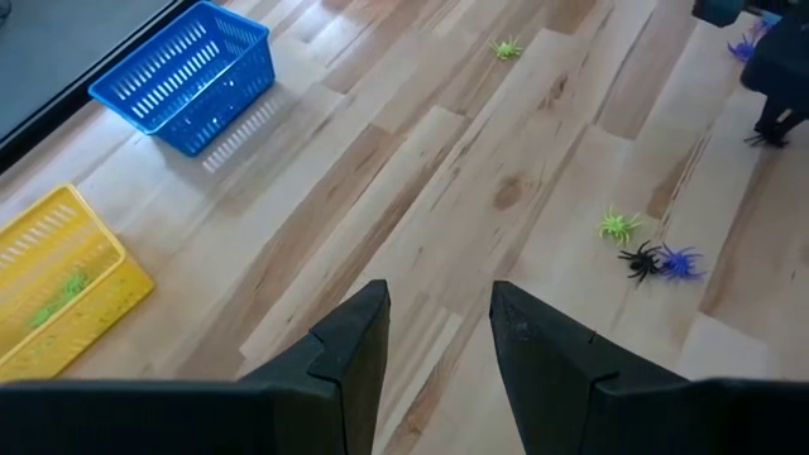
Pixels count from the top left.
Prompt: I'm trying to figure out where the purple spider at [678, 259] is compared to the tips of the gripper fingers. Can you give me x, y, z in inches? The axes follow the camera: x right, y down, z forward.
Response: [7.4, 0.1, 7.4]

